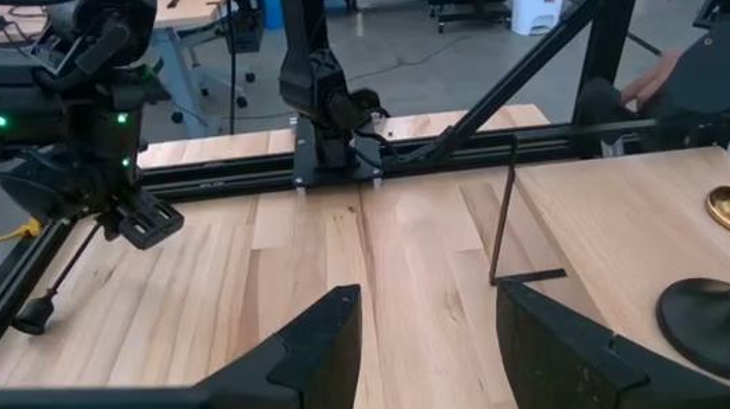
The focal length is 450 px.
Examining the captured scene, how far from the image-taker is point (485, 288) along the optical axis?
18.77 inches

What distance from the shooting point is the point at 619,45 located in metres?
0.555

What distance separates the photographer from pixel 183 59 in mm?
2296

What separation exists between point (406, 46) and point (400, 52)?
11.5 cm

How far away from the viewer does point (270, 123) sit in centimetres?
275.3

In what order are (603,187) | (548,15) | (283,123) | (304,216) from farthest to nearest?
(548,15)
(283,123)
(304,216)
(603,187)

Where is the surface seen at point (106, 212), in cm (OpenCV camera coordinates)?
(-26.0, 0.8, 46.8)

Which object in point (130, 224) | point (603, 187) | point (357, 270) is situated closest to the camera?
point (603, 187)

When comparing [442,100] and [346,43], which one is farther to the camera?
[346,43]

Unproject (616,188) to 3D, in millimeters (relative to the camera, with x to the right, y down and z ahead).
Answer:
(207, -13, 359)

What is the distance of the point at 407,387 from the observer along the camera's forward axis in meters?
0.394

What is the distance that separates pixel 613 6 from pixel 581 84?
0.345ft

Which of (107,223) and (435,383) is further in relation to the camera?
(107,223)

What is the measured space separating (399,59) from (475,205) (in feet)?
9.948

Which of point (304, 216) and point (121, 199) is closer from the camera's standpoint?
point (121, 199)

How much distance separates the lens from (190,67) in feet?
9.919

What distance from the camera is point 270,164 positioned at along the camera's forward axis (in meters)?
0.687

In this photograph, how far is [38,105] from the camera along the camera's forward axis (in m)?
0.368

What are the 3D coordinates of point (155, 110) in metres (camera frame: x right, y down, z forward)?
(-1.352, -0.606, 3.019)

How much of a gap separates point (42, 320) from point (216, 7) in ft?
5.451

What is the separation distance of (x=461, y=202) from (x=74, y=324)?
47.1cm

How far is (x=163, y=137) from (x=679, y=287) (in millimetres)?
2839

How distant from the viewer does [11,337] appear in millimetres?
481
